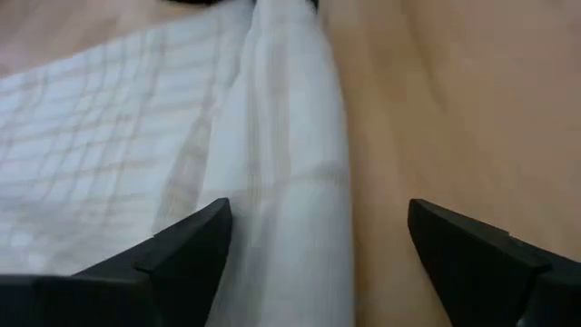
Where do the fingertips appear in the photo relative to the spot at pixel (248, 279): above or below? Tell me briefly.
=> The fingertips appear above the spot at pixel (248, 279) in the photo.
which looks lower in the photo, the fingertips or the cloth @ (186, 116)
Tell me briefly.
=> In the photo, the fingertips appear lower than the cloth @ (186, 116).
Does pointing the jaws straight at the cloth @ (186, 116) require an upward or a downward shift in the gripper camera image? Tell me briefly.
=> Up, toward the cloth.
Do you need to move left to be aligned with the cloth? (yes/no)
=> yes
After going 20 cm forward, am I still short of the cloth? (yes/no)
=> no
